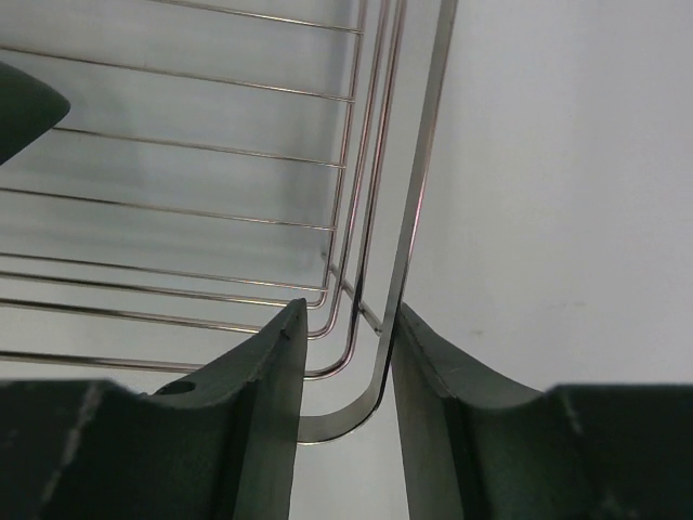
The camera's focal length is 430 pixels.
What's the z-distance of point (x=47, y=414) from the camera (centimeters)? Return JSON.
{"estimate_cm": 3.3}
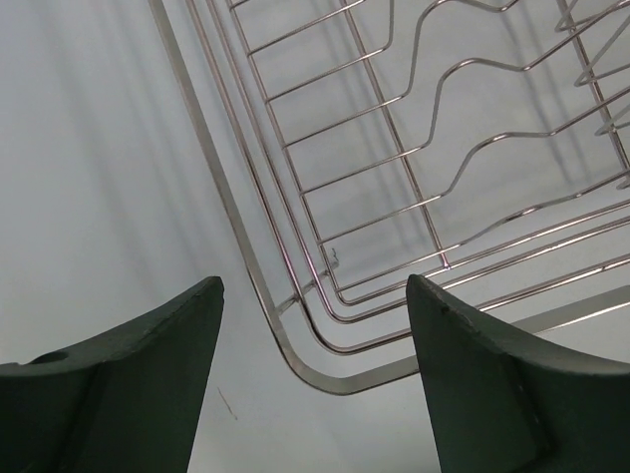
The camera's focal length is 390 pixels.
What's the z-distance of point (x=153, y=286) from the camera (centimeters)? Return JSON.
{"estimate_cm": 25.3}
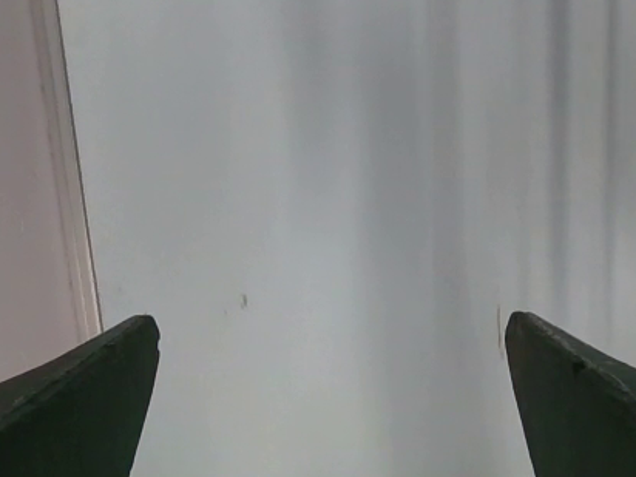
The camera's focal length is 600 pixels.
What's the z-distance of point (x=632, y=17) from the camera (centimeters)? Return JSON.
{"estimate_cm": 23.9}
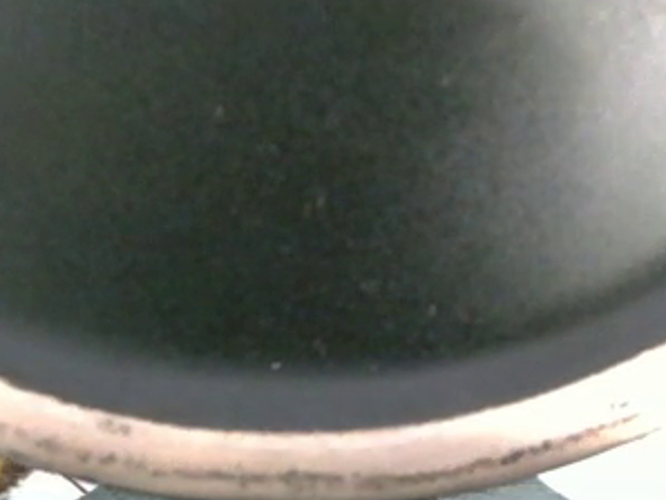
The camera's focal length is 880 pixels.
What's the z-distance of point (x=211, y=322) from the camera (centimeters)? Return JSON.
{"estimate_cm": 5.4}
